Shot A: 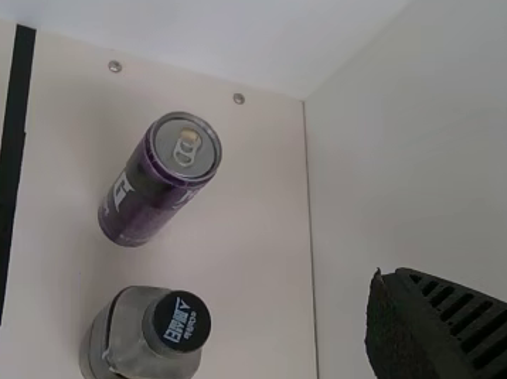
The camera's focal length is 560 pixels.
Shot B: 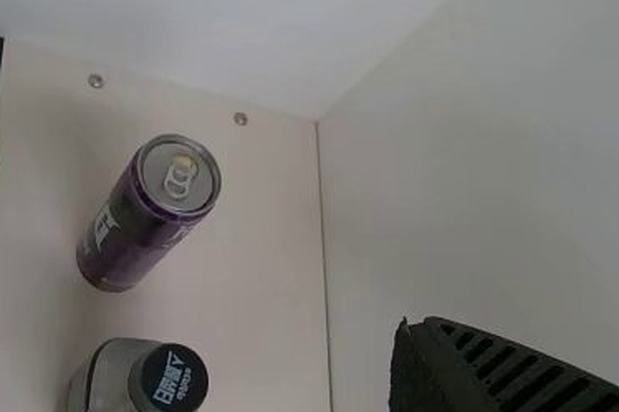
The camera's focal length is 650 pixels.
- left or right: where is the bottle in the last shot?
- Left.
